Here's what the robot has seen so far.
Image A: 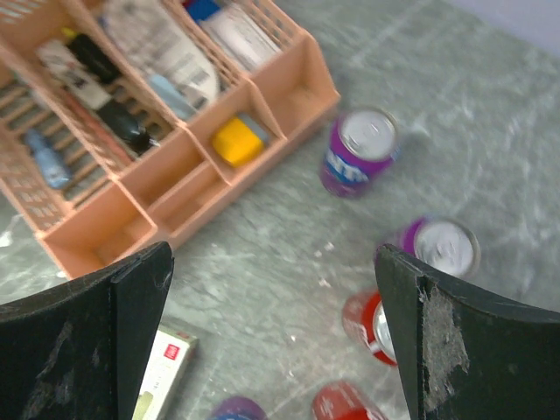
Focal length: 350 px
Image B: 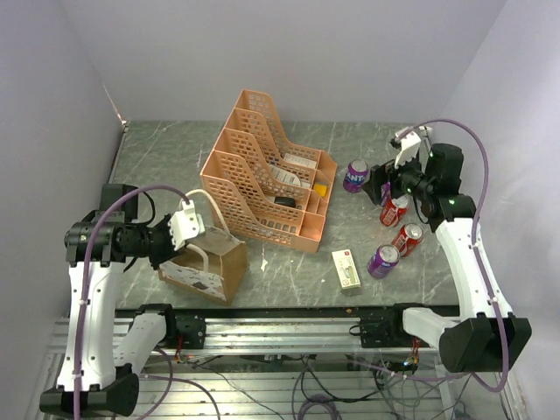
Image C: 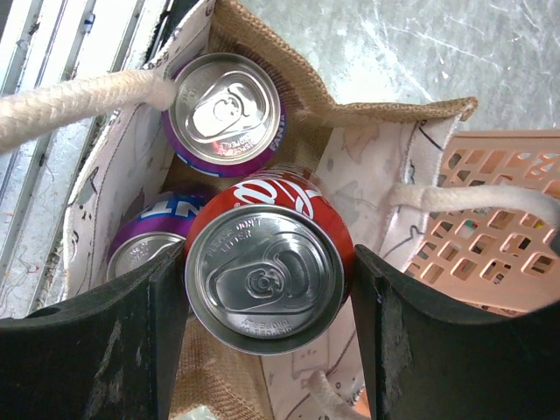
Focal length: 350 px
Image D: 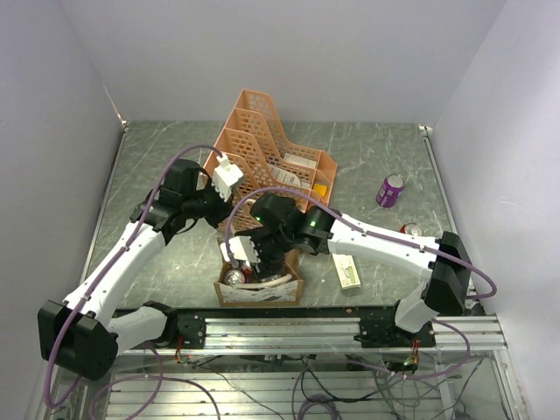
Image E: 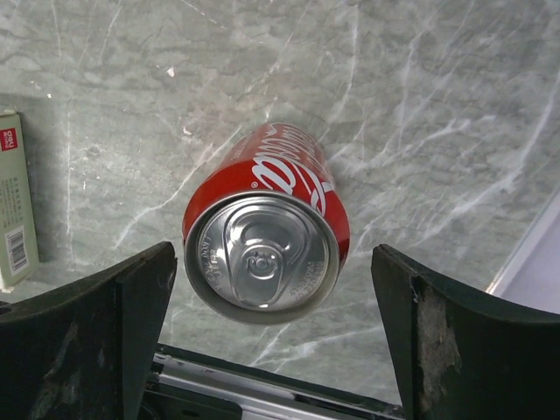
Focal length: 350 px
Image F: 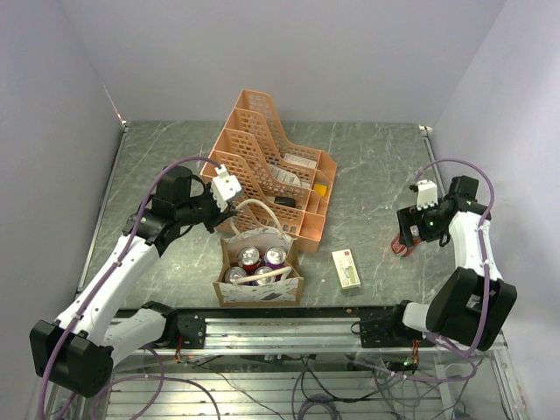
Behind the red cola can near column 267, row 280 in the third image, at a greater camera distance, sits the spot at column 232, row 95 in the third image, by 5.5 cm.
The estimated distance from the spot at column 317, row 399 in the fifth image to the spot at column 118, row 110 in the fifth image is 29.0 cm.
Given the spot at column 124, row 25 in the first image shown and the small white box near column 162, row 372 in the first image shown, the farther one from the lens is the spot at column 124, row 25 in the first image shown.
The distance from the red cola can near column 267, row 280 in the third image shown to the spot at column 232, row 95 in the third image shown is 9.8 cm.
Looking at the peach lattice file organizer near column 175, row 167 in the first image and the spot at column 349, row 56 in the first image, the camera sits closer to the peach lattice file organizer near column 175, row 167 in the first image.
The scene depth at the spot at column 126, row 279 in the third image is 9.6 cm.
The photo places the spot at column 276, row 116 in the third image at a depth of 17.3 cm.
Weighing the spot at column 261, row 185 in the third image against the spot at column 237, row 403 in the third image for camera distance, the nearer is the spot at column 261, row 185 in the third image.
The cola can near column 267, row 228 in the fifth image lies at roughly 11.4 cm from the camera.
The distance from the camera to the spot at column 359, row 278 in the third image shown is 12.7 cm.
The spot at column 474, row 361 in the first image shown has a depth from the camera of 7.7 cm.
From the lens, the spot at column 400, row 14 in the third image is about 29.5 cm away.
